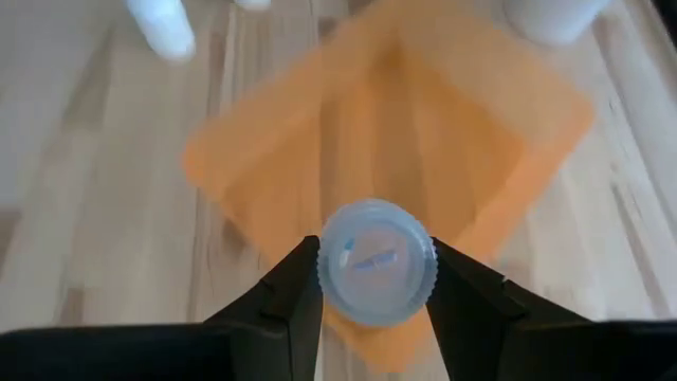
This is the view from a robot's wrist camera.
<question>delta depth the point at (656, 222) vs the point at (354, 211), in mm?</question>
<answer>206</answer>
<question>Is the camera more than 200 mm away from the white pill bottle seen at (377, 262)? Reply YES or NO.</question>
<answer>NO.</answer>
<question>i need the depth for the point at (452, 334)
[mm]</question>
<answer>81</answer>
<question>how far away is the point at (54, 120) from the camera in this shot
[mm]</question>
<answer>271</answer>
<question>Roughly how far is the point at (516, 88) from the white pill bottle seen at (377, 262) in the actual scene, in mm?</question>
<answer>266</answer>
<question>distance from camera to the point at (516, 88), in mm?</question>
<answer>291</answer>
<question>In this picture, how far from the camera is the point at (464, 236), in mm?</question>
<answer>275</answer>
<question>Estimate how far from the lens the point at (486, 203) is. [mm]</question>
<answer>287</answer>
